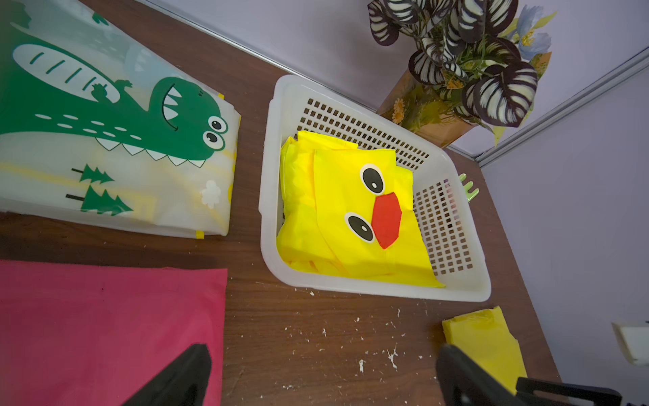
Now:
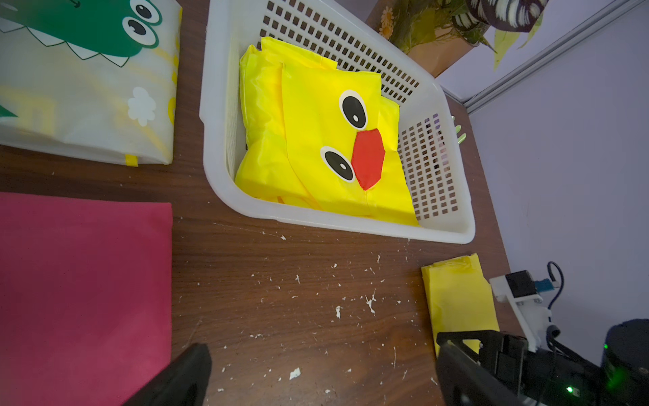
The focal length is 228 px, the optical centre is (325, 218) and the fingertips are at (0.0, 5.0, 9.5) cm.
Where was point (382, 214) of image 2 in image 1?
[401, 271]
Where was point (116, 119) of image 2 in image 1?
[193, 205]
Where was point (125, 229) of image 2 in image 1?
[195, 292]
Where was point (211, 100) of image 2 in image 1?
[267, 196]
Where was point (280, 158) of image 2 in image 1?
[312, 226]
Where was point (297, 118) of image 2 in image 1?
[326, 191]
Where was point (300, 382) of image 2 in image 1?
out of view
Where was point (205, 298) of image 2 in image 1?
[246, 349]
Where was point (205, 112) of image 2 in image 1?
[263, 207]
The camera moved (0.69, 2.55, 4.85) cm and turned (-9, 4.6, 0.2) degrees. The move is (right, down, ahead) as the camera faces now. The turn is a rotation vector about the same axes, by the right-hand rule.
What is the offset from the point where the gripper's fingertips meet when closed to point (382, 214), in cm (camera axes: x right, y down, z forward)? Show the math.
Same point in image 1: (401, 271)
Lens distortion: small, but non-square pixels can throw off triangulation
Estimated depth ≈ 34.1 cm
Right of the camera = (x − centre x) × depth ÷ focal length = (382 − 325) × 34.1 ÷ 228 = 8.5 cm
Down from the camera = (y − centre y) × depth ÷ focal length = (214 − 218) × 34.1 ÷ 228 = -0.6 cm
Offset = (right, down, depth) − fingertips = (8.5, -0.6, 34.1) − (0.0, 5.0, 9.5) = (8.5, -5.6, 24.6) cm
Would the fingertips close on that exact spot? no
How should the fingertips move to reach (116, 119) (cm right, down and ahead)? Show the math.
Same point in image 1: (193, 205)
Lens distortion: small
With the camera's turn undone = (193, 205) rotated by (9, -4.6, -0.2) degrees = (164, 167)
Disparity in x = 164 − 116 = 48 px
Pixels from centre = 164 − 325 = -161 px
Depth = (focal length × move right − pixels from centre × move ahead) ÷ disparity = (228 × 0.69 − (-161) × 4.85) ÷ 48 = (157.32 − (-780.85)) ÷ 48 = 938.17 ÷ 48 = 19.5 cm
Right of the camera ≈ -17.9 cm
Down from the camera ≈ -8.1 cm
Offset = (right, down, depth) − fingertips = (-17.9, -8.1, 19.5) − (0.0, 5.0, 9.5) = (-17.9, -13.1, 10.0) cm
Would the fingertips close on that exact spot? no
